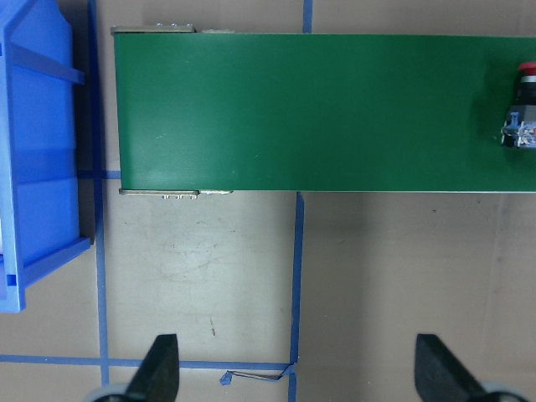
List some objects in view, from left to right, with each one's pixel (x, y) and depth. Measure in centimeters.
1. blue plastic bin: [39, 205]; 37.5 cm
2. green conveyor belt: [196, 110]; 37.8 cm

